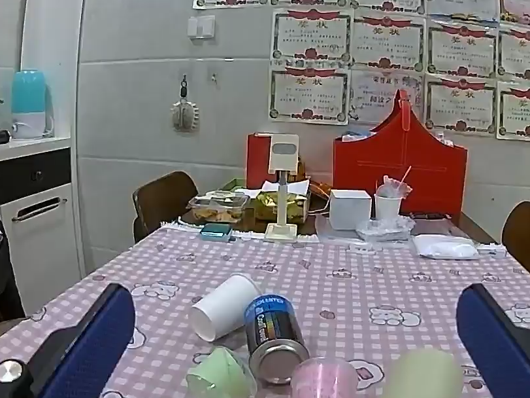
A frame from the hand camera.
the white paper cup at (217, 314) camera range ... 18.7in.
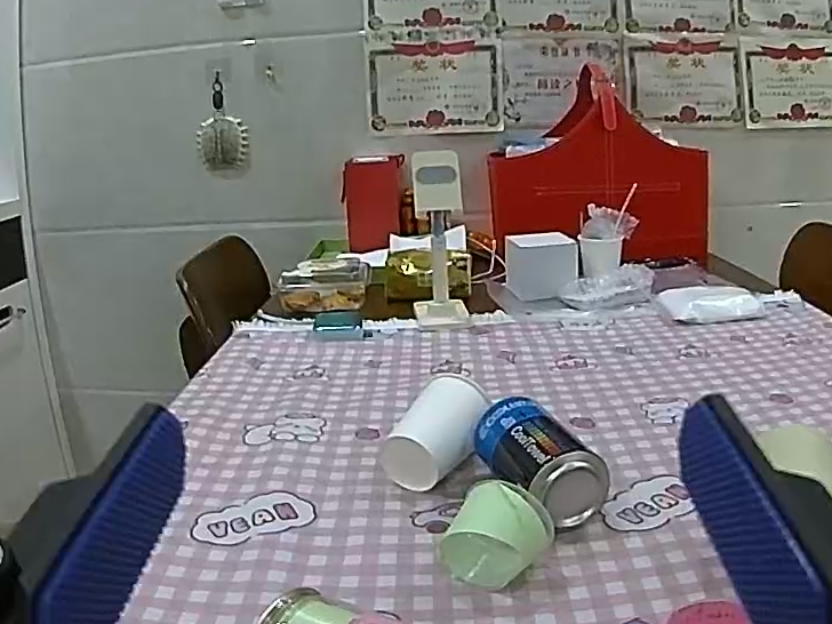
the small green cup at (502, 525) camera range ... 15.3in.
